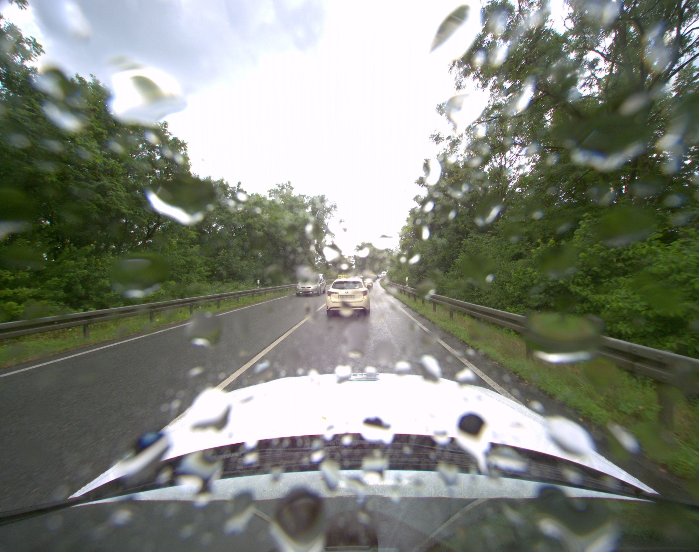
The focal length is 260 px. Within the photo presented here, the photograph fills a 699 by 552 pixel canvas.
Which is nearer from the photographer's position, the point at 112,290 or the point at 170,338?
the point at 170,338

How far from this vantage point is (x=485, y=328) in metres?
7.44

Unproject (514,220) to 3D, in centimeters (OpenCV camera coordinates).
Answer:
(662, -221, 1083)

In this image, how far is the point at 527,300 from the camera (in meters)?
7.49

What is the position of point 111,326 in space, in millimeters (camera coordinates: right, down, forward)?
(-7463, 1585, 8038)

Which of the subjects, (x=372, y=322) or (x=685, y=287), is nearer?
(x=685, y=287)

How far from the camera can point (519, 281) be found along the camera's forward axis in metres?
7.99

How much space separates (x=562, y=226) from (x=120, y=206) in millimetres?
16253

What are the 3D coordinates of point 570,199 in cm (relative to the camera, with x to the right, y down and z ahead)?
(991, -341, 1201)

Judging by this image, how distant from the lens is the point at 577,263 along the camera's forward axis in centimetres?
575

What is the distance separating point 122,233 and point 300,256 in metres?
21.8

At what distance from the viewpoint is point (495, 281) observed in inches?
361

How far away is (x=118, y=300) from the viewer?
10.2 m

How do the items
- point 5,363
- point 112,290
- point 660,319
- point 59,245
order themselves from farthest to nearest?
point 112,290
point 59,245
point 5,363
point 660,319

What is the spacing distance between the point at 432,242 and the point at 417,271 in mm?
2251

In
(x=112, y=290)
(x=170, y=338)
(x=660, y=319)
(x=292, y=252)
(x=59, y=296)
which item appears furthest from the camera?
(x=292, y=252)

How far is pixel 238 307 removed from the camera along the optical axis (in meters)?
13.1

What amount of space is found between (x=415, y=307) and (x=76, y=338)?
1079cm

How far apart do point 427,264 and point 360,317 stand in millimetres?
9939

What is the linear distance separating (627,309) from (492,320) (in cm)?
215

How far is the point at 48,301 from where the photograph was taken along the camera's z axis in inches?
304

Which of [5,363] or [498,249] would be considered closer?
[5,363]

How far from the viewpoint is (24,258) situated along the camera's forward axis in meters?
8.16
